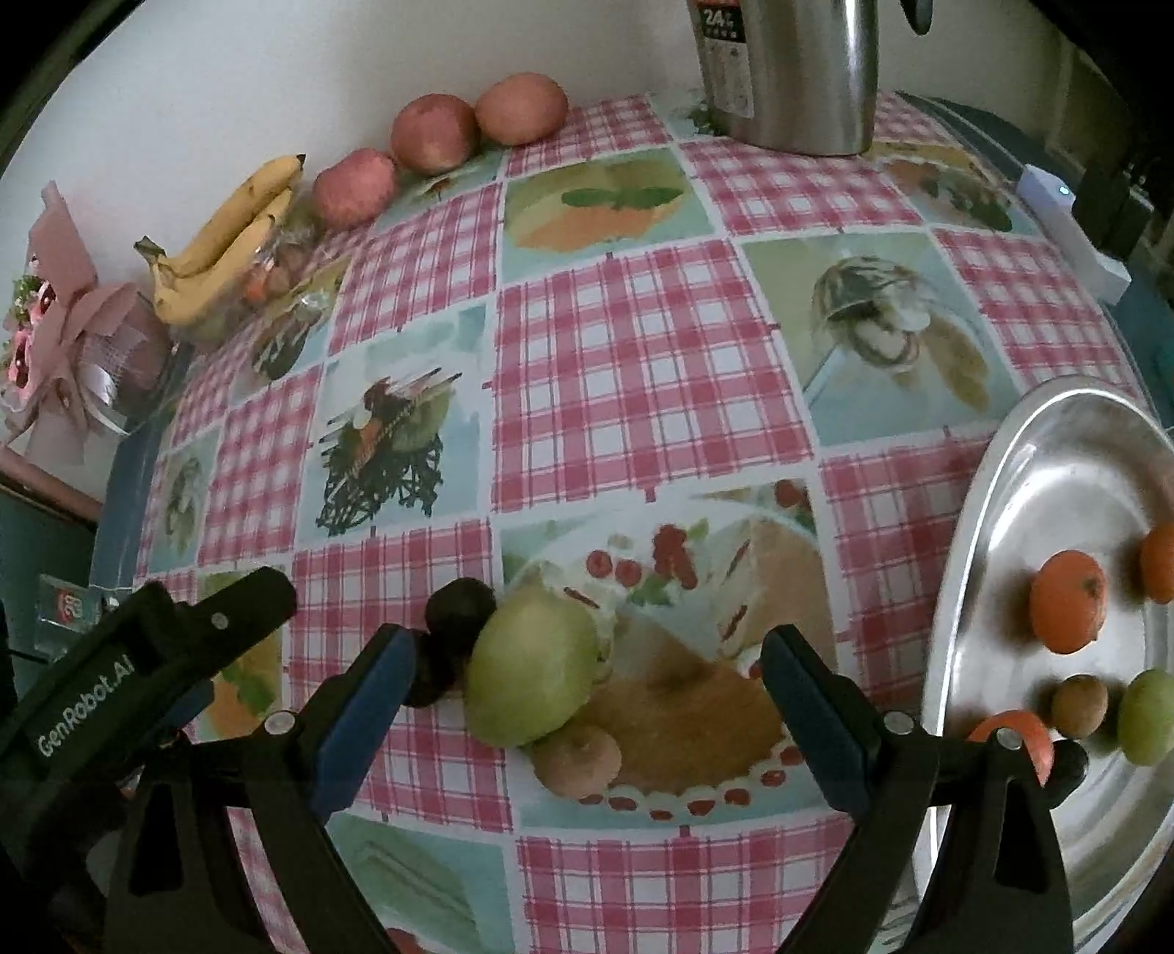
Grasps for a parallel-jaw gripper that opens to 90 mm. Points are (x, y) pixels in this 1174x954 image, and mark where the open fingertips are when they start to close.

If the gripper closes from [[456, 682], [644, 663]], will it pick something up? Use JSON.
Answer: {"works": true}

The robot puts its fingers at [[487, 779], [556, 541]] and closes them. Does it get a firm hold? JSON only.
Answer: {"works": true}

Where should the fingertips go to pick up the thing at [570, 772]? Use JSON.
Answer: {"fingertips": [[456, 705], [644, 685]]}

